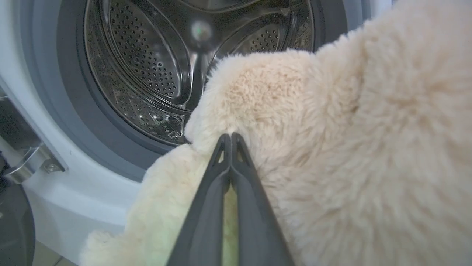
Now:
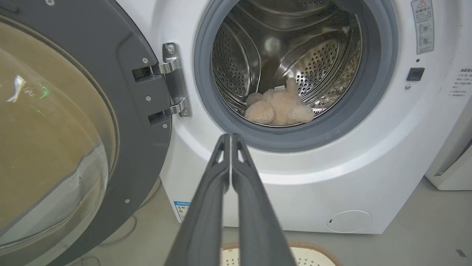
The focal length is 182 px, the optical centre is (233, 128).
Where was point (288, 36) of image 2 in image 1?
[219, 20]
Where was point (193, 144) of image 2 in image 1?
[84, 204]
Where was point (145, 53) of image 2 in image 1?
out of view
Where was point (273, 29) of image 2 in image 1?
[200, 11]
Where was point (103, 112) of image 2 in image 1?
out of view
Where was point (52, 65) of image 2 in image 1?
out of view
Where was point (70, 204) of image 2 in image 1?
out of view
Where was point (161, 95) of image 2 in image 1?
out of view
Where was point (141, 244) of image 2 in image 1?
out of view
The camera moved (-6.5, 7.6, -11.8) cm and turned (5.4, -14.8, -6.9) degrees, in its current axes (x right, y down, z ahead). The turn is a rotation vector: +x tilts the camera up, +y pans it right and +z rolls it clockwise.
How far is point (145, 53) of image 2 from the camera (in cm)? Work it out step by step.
In image 1: out of view, so can't triangulate
Depth ≈ 26.4 cm
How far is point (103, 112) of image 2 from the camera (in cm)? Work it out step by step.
In image 1: out of view, so can't triangulate
Depth ≈ 24.5 cm
